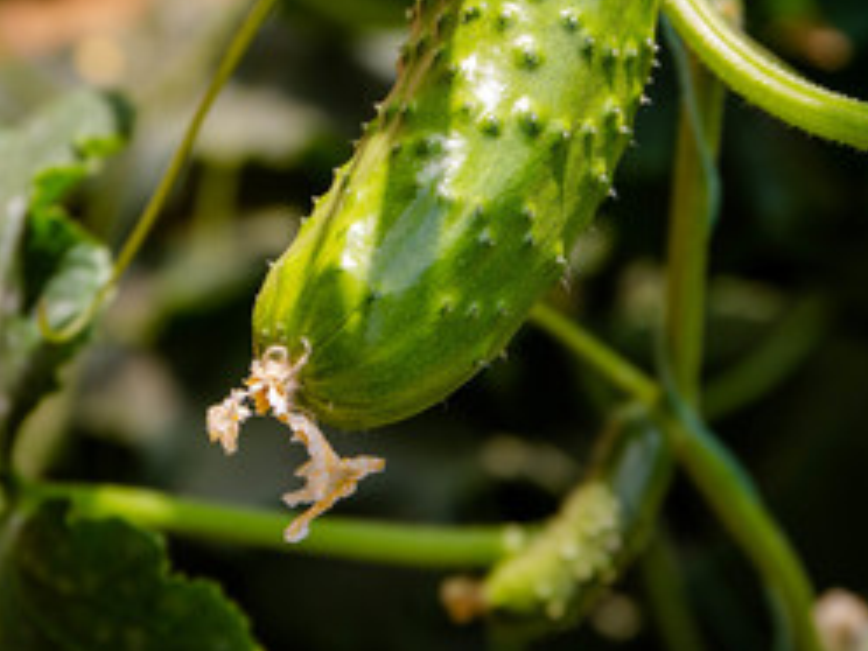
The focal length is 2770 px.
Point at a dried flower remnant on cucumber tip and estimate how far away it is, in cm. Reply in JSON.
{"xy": [302, 432], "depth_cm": 34.6}
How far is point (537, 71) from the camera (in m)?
0.361
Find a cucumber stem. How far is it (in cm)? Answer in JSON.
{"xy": [834, 106], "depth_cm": 38.0}
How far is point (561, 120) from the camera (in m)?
0.360
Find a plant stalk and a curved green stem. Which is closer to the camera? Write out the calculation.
Plant stalk: pixel (271, 530), depth ≈ 44.4 cm
Curved green stem: pixel (260, 19), depth ≈ 40.3 cm
Comparison: 40.3 < 44.4
Closer to the camera: curved green stem
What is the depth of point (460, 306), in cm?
35.0
